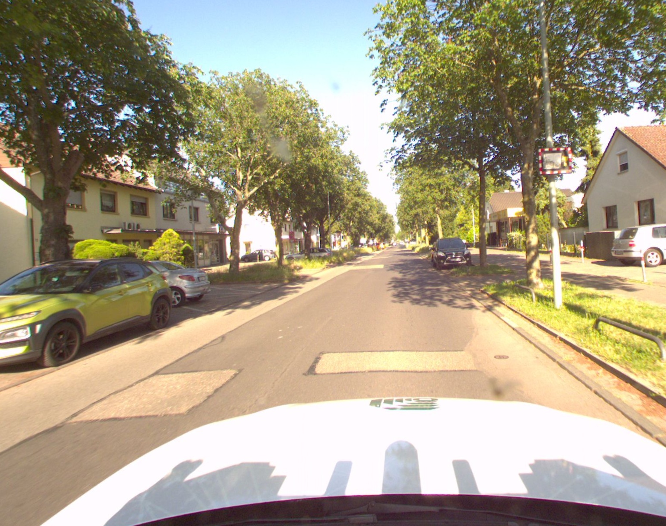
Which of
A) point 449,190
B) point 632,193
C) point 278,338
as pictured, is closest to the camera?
point 278,338

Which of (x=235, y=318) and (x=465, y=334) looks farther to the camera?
(x=235, y=318)

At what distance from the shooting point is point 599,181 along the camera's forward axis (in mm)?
21926

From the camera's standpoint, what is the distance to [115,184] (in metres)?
28.6

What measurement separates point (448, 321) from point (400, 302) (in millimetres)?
2682

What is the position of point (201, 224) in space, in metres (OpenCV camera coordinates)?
(-11.73, -3.64, 41.21)

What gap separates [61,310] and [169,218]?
97.0ft

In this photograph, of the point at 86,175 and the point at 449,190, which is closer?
the point at 86,175

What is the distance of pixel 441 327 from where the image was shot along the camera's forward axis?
7249 mm

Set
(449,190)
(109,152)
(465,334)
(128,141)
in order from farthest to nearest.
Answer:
1. (449,190)
2. (128,141)
3. (109,152)
4. (465,334)

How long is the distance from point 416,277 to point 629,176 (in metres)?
12.5

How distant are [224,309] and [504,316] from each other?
720 centimetres

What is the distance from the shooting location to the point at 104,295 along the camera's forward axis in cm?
815

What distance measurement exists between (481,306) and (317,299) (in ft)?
14.9

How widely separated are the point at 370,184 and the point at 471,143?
31.6 meters

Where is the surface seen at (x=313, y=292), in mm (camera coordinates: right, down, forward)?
(-510, 931, 13867)

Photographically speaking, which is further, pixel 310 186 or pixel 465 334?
pixel 310 186

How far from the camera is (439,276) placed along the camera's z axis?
56.8 feet

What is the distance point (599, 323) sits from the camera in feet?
18.2

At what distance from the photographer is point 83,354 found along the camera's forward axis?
774 centimetres

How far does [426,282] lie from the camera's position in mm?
15081

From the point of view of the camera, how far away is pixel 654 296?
25.6 feet

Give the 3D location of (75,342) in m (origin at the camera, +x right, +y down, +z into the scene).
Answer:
(-3.95, 1.21, 7.44)
